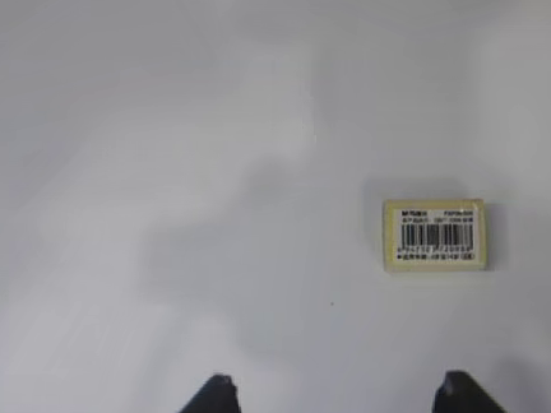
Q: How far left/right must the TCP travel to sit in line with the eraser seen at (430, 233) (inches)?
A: Right: 1.3 inches.
